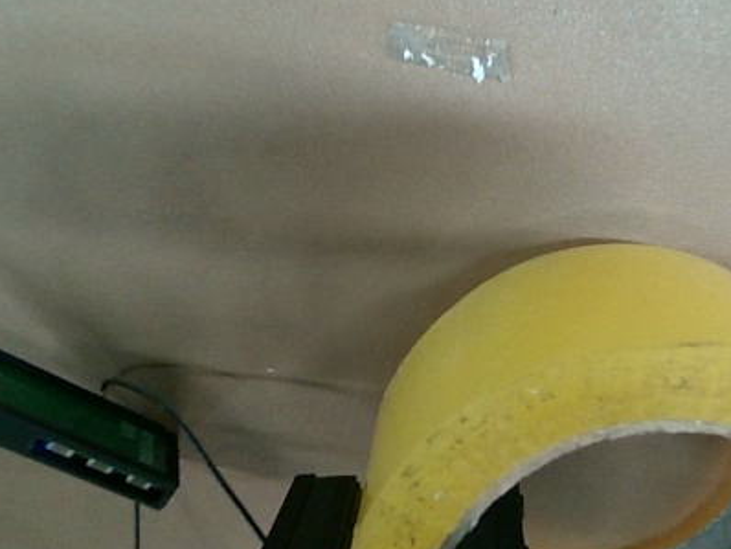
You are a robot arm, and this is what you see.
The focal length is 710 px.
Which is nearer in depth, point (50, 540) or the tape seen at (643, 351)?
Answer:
The tape seen at (643, 351)
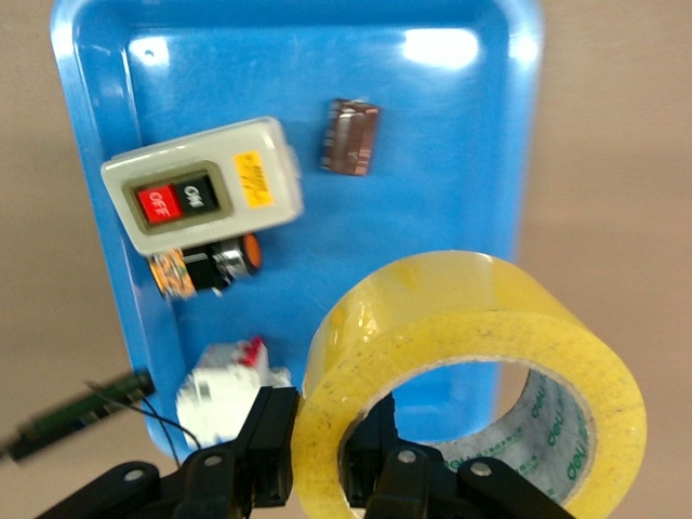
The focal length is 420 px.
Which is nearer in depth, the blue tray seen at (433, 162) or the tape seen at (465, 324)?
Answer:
The tape
